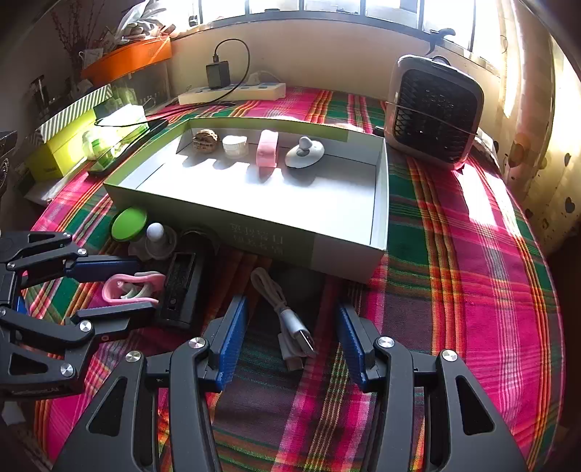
Depth-wise, of the spot at pixel 337,60 and the spot at pixel 397,296, the nearer is the spot at pixel 397,296.
In the comparison between the spot at pixel 429,317 and the spot at pixel 434,209, the closer to the camera is the spot at pixel 429,317.
Along the camera's viewing axis, the spot at pixel 167,336 is one hundred twelve millimetres out.
The estimated distance from the spot at pixel 336,245 to the spot at pixel 397,296 is fifty-eight millimetres.
The Euclidean distance from the spot at pixel 434,209 to the spot at pixel 337,60 measures four hundred forty-five millimetres.
By my estimate, the spot at pixel 183,260 is one hundred twenty-two millimetres from the camera.
The camera sees the spot at pixel 336,245 at a depth of one hundred fourteen millimetres.
